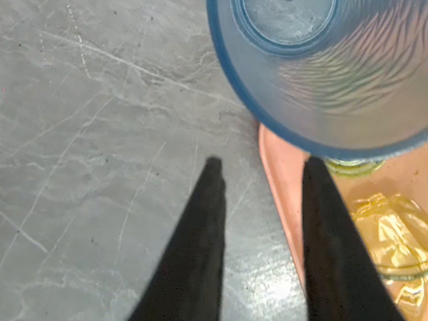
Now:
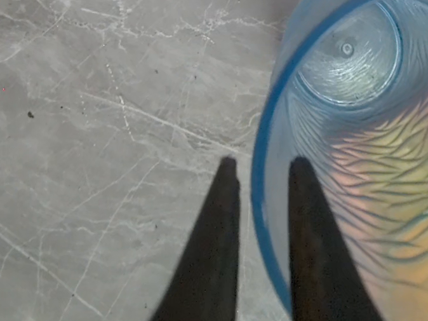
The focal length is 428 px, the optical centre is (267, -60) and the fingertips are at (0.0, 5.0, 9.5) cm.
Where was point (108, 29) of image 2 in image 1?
out of view
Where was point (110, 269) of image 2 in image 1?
[58, 204]
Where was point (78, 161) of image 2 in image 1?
[33, 97]
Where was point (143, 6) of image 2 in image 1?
out of view
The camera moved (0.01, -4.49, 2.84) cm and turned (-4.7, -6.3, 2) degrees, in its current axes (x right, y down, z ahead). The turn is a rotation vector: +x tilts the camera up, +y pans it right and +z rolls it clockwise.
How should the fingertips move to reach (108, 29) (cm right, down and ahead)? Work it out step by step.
Match in image 1: out of view, so can't triangulate
Depth by eye ≈ 22.9 cm
Right of the camera ≈ -8.5 cm
Down from the camera ≈ 4.5 cm
Offset = (right, down, depth) − fingertips = (-8.5, 4.5, 22.9) − (0.0, 5.0, 9.5) = (-8.5, -0.5, 13.4) cm
Would the fingertips close on that exact spot? no
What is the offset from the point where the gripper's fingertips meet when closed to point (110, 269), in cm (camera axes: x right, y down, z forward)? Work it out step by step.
Match in image 1: (58, 204)
Lens distortion: small
Without the rotation = (58, 204) rotated by (4.7, 6.3, -2) degrees = (129, 153)
Shift in y = 153 − 269 = -116 px
Pixels from centre = 153 − (-60) = 213 px
Depth = (focal length × move down − pixels from centre × move ahead) ÷ shift = (428 × (-4.49) − 213 × 2.84) ÷ (-116) = (-1921.72 − 604.92) ÷ (-116) = -2526.64 ÷ (-116) = 21.8 cm
Right of the camera ≈ -8.0 cm
Down from the camera ≈ 15.8 cm
Offset = (right, down, depth) − fingertips = (-8.0, 15.8, 21.8) − (0.0, 5.0, 9.5) = (-8.0, 10.8, 12.3) cm
Would the fingertips close on that exact spot? no
